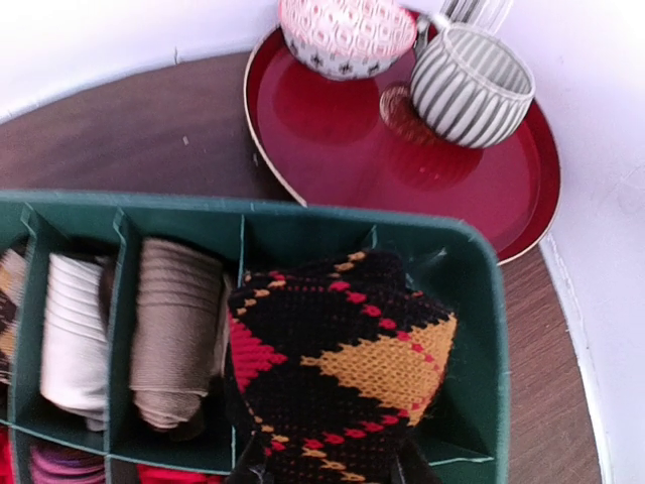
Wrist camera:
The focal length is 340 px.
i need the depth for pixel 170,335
The z-distance from the camera to pixel 170,335 is 14.2 cm.

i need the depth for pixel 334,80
The z-distance from the camera to pixel 334,80 is 28.3 cm.

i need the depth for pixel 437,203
The z-distance from the camera to pixel 437,203 is 25.8 cm.

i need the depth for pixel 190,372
The z-distance from the camera to pixel 190,372 is 14.1 cm.

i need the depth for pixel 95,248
The z-distance from the camera to pixel 95,248 is 17.0 cm.

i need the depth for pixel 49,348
The z-distance from the camera to pixel 49,348 is 12.7 cm.

